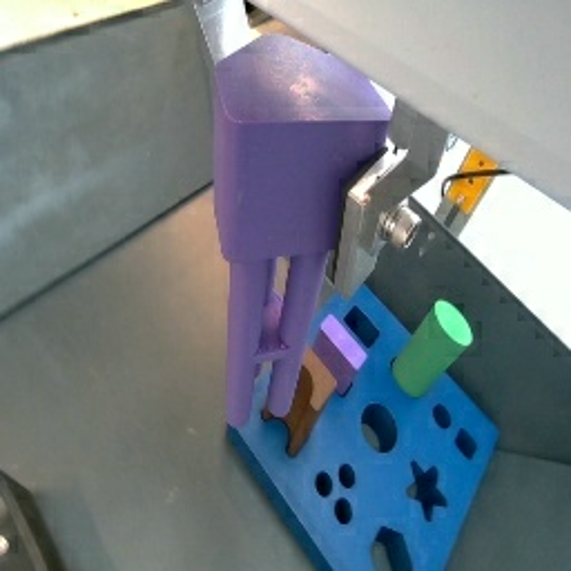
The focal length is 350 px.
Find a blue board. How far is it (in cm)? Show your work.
Position in the image: (384, 478)
Opposite edges: (288, 525), (449, 377)
Apparent size = sqrt((449 - 288)^2 + (525 - 377)^2) = 219 px
Real size: about 23.9 cm
Depth = focal length * real size / apparent size = 350 * 23.9 / 219 = 38.2 cm
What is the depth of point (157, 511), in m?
0.363
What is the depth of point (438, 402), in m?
0.417
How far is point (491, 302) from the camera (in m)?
0.397
